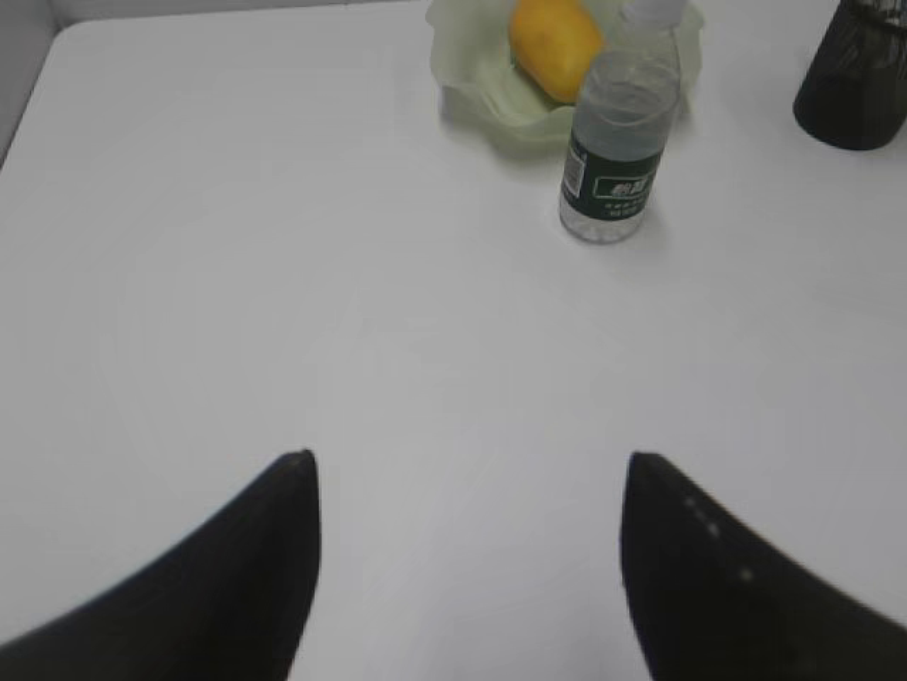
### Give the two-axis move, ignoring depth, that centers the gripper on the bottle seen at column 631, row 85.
9.2 cm right, 5.6 cm up

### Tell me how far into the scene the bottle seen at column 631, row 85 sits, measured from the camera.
around 38.0 cm

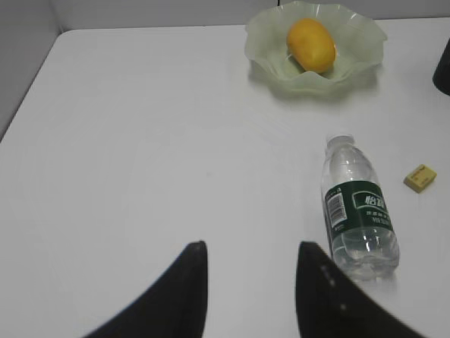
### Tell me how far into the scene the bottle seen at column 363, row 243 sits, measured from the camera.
around 34.2 cm

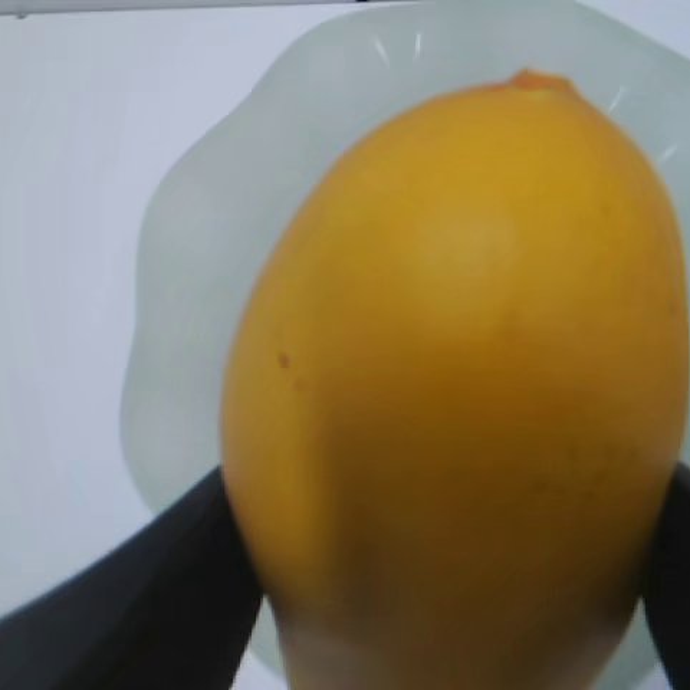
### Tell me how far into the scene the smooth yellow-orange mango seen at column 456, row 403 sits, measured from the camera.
around 7.8 cm

